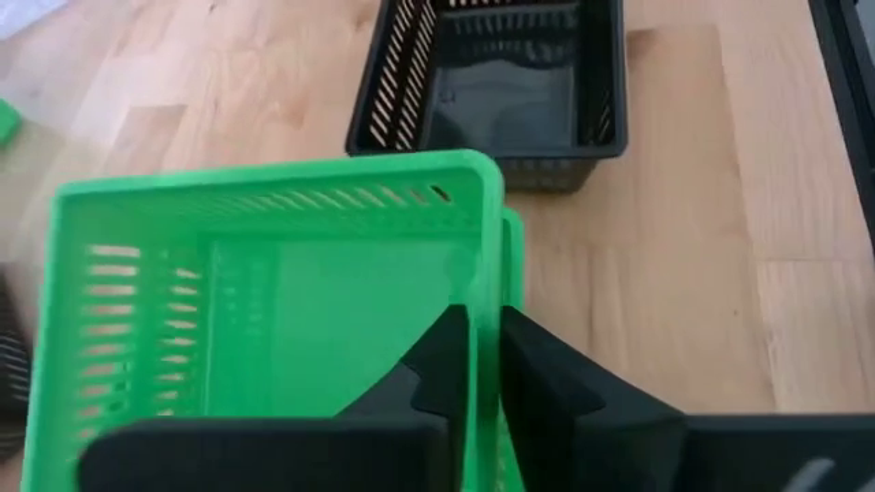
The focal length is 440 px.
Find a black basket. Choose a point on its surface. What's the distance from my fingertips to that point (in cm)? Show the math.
Where the fingertips would meet: pixel (482, 328), depth ≈ 11.0 cm
Black basket: pixel (494, 79), depth ≈ 25.3 cm
Ahead = object depth − fingertip depth = 25.3 − 11.0 = 14.3 cm
Right of the fingertips ≈ 2.0 cm
Down from the fingertips ≈ -11.7 cm
Straight-line distance = √(ahead² + right² + down²) = √(14.3² + 2.0² + (-11.7)²) = 18.6 cm
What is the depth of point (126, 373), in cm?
16.1
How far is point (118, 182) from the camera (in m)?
0.14
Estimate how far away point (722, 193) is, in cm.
20.3
